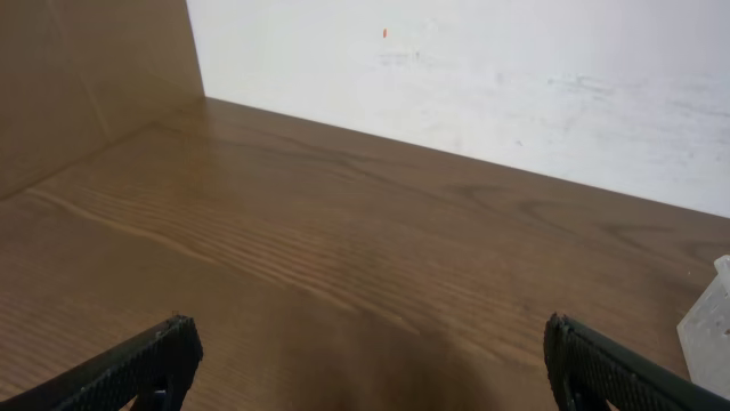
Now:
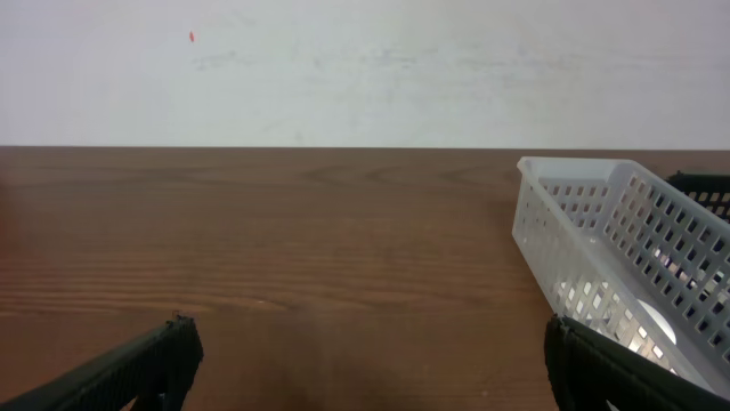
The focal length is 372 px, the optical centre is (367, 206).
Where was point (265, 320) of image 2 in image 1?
[400, 338]
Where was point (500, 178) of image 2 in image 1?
[675, 248]
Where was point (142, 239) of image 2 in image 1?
[308, 220]
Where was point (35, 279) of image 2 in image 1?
[231, 235]
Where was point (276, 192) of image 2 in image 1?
[427, 202]
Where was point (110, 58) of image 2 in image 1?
[310, 42]
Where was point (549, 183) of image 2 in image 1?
out of view
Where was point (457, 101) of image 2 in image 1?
[649, 145]
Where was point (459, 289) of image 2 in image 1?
hidden
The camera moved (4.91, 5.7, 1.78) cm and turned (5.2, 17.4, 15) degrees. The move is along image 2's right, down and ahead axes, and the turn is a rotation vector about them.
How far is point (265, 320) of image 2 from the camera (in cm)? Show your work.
Match in image 1: (400, 338)
Lens distortion: small
Corrected for the turn = (400, 338) rotated by (-5.2, -17.4, -15) degrees = (326, 379)
Parallax in x = 326 - 265 = 61 px
Pixels from centre = 326 - 367 = -41 px
Depth = (focal length * move right - pixels from centre * move ahead) / parallax = (372 * 4.91 - (-41) * 1.78) / 61 = (1826.52 - (-72.98)) / 61 = 1899.5 / 61 = 31.1 cm
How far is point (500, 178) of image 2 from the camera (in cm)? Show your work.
Match in image 1: (675, 248)
Lens distortion: small
Corrected for the turn = (675, 248) rotated by (-5.2, -17.4, -15) degrees = (525, 217)
Parallax in y = 217 - 178 = 39 px
Pixels from centre = 217 - 206 = 11 px
Depth = (focal length * move down - pixels from centre * move ahead) / parallax = (372 * 5.7 - 11 * 1.78) / 39 = (2120.4 - 19.58) / 39 = 2100.82 / 39 = 53.9 cm
